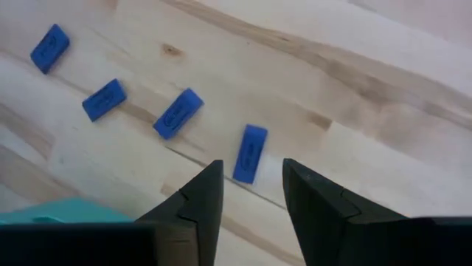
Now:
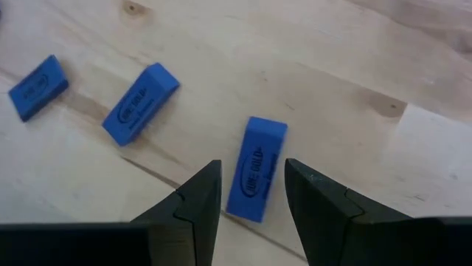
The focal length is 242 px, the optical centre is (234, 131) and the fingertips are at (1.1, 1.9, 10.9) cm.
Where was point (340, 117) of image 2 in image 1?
[296, 126]
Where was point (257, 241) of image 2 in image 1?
[250, 196]
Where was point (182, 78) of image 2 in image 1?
[205, 99]
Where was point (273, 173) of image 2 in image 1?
[259, 157]
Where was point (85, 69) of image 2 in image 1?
[138, 88]
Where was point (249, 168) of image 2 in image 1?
[246, 154]
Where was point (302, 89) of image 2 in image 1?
[275, 109]
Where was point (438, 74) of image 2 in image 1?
[349, 105]
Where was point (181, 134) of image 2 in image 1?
[204, 132]
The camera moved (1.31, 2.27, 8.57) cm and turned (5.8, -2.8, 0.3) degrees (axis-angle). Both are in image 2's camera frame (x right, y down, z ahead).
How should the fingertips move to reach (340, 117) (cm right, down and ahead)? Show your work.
Same point in image 1: (296, 126)
Lens distortion: small
Without the rotation = (296, 126) rotated by (-5.8, 2.8, -0.3) degrees = (309, 150)
Parallax in y = 150 − 117 = 33 px
Pixels from centre = 150 − 131 = 19 px
Depth = (focal length × move down − pixels from centre × move ahead) ÷ parallax = (242 × 2.27 − 19 × 8.57) ÷ 33 = (549.34 − 162.83) ÷ 33 = 386.51 ÷ 33 = 11.7 cm
Right of the camera = (x − centre x) × depth ÷ focal length = (340 − 234) × 11.7 ÷ 242 = 5.1 cm
Down from the camera = (y − centre y) × depth ÷ focal length = (117 − 131) × 11.7 ÷ 242 = -0.7 cm
Offset = (right, down, depth) − fingertips = (5.1, -0.7, 11.7) − (1.1, 1.9, 10.9) = (4.0, -2.6, 0.8) cm
Between the fingers? no
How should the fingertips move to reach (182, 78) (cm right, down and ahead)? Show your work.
Same point in image 1: (205, 99)
Lens distortion: small
Without the rotation = (205, 99) rotated by (-5.8, 2.8, -0.3) degrees = (217, 124)
Parallax in y = 124 − 78 = 46 px
Pixels from centre = 124 − 131 = -7 px
Depth = (focal length × move down − pixels from centre × move ahead) ÷ parallax = (242 × 2.27 − (-7) × 8.57) ÷ 46 = (549.34 − (-59.99)) ÷ 46 = 609.33 ÷ 46 = 13.2 cm
Right of the camera = (x − centre x) × depth ÷ focal length = (182 − 234) × 13.2 ÷ 242 = -2.8 cm
Down from the camera = (y − centre y) × depth ÷ focal length = (78 − 131) × 13.2 ÷ 242 = -2.9 cm
Offset = (right, down, depth) − fingertips = (-2.8, -2.9, 13.2) − (1.1, 1.9, 10.9) = (-3.9, -4.8, 2.3) cm
Between the fingers? no
